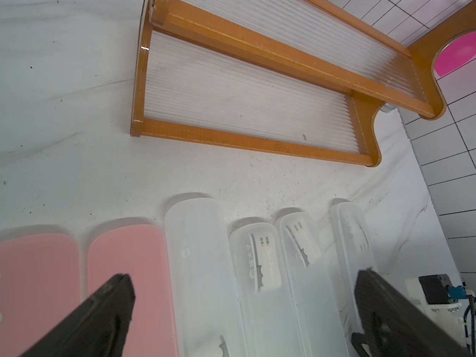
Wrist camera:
Query: how much left or right till im lined up with the pink case at pixel [23, 280]
1) right 18.3 centimetres 2) left 18.3 centimetres
Result: 2
Query: Seen from my wrist camera, is the pink case at pixel [23, 280] above or below my line, and how far?
1) up 9.9 centimetres 2) down 9.9 centimetres
Result: 2
Query: How far should I advance the hand so its fingertips are level with the pink case at pixel [23, 280]?
1) 3.8 centimetres 2) 2.1 centimetres 3) 7.0 centimetres
Result: 3
